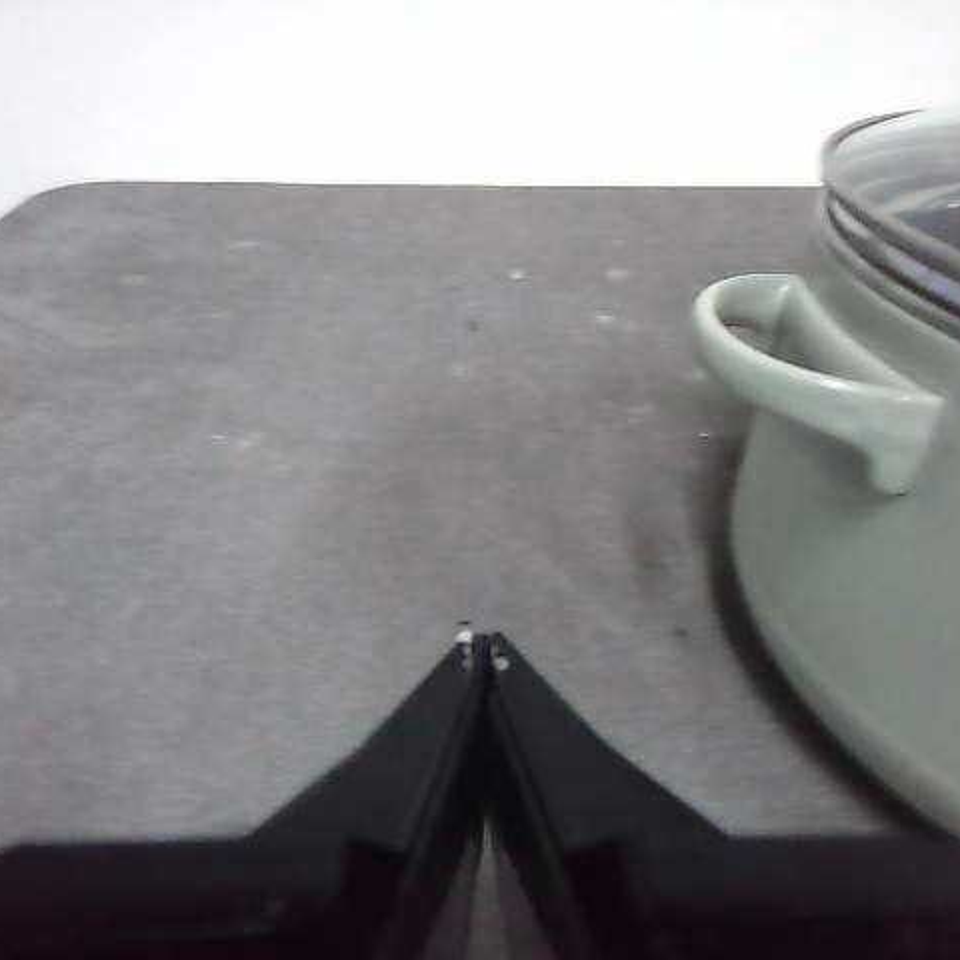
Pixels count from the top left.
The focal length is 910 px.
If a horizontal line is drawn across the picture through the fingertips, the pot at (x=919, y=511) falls above it.
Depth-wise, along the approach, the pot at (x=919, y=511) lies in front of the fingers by 7.3 cm.
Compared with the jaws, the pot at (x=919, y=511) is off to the right.
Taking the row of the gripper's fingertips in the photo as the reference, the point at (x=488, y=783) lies below it.
